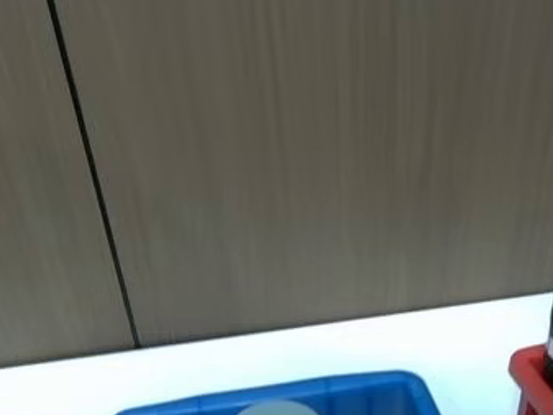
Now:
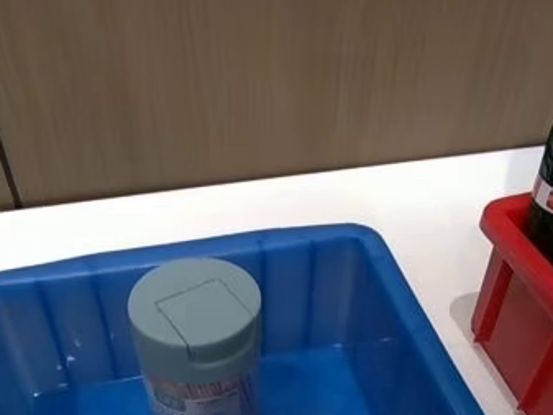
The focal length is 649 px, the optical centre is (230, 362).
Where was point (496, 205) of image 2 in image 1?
[520, 354]
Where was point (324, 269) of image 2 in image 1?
[379, 407]
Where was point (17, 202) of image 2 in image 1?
[137, 343]
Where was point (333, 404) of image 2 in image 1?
out of view
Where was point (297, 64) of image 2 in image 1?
[363, 234]
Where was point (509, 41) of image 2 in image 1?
[544, 207]
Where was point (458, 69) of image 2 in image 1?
[501, 231]
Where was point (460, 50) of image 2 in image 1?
[501, 216]
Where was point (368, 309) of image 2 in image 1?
out of view
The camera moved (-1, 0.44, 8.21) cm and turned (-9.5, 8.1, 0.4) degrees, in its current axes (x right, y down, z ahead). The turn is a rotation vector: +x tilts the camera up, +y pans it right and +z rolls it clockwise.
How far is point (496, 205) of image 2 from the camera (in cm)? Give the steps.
Same point in image 1: (520, 354)
Lens distortion: small
Without the rotation = (520, 354) rotated by (9.5, -8.1, -0.4) degrees = (419, 247)
Shift in x = 419 - 496 = -77 px
Pixels from centre = 419 - 230 = 189 px
Depth = (focal length × move right - pixels from centre × move ahead) / shift = (649 × (-1) - 189 × 8.21) / (-77) = (-649 - 1551.69) / (-77) = -2200.69 / (-77) = 28.6 cm
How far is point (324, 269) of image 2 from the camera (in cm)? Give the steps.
Same point in image 1: (379, 407)
Lens distortion: small
Without the rotation = (379, 407) rotated by (9.5, -8.1, -0.4) degrees = (285, 298)
Shift in x = 285 - 324 = -39 px
Pixels from centre = 285 - 230 = 55 px
Depth = (focal length × move right - pixels from centre × move ahead) / shift = (649 × (-1) - 55 × 8.21) / (-39) = (-649 - 451.55) / (-39) = -1100.55 / (-39) = 28.2 cm
